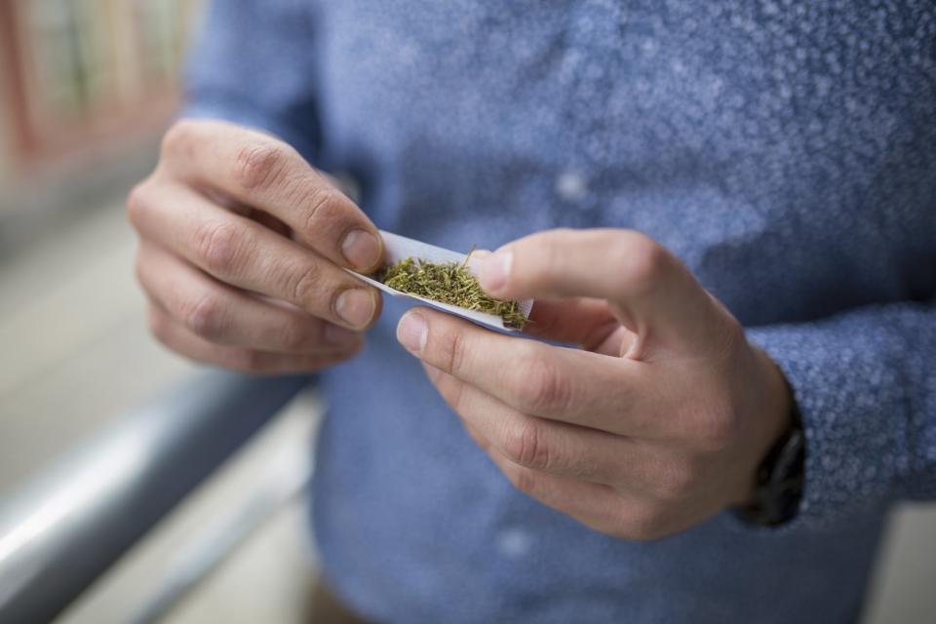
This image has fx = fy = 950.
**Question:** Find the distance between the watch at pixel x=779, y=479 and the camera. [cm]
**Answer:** In camera coordinates, the watch at pixel x=779, y=479 has a depth of 28.2 centimeters.

